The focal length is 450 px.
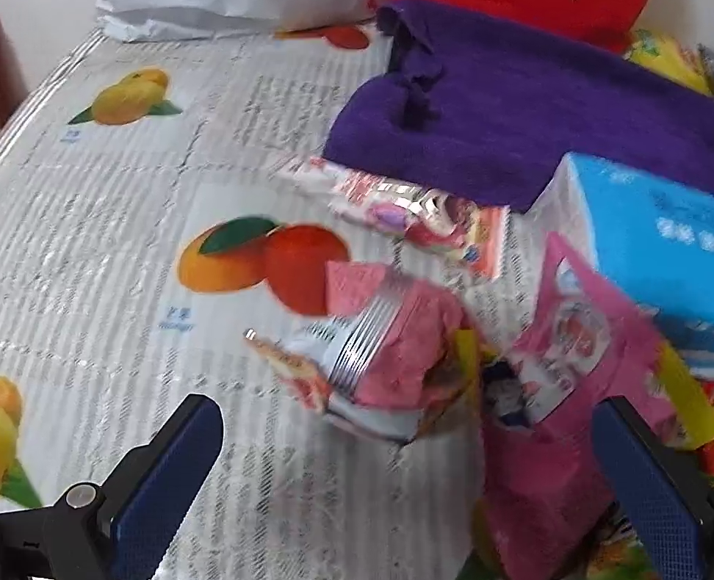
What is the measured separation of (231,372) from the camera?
0.178 metres

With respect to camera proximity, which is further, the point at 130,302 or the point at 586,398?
the point at 130,302

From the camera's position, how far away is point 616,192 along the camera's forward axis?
17.4 centimetres

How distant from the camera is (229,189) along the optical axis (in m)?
0.231

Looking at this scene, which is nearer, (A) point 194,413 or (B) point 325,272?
(A) point 194,413

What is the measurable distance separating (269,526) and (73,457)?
8.6 centimetres

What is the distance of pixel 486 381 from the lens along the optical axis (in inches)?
5.68

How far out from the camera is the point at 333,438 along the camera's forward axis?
168mm

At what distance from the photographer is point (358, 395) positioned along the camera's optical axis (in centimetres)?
12.9

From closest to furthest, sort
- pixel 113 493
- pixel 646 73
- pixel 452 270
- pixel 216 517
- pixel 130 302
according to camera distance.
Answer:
pixel 113 493, pixel 216 517, pixel 130 302, pixel 452 270, pixel 646 73

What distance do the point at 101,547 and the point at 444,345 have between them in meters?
0.115

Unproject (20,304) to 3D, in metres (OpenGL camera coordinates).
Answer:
(-0.171, -0.009, -0.181)

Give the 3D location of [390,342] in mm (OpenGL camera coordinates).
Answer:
(10, -16, -133)

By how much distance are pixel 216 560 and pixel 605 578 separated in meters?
0.136

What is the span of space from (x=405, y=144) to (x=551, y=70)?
225mm

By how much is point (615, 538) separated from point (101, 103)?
37.5 cm

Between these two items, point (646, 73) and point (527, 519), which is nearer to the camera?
point (527, 519)

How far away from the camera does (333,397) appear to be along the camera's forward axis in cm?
13.2

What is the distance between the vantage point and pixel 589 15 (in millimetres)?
302

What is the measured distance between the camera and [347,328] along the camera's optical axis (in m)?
0.134

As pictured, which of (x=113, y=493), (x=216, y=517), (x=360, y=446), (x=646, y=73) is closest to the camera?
(x=113, y=493)

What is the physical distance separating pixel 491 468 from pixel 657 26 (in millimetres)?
553

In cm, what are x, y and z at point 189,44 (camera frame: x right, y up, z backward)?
(-14.4, 19.8, -31.4)
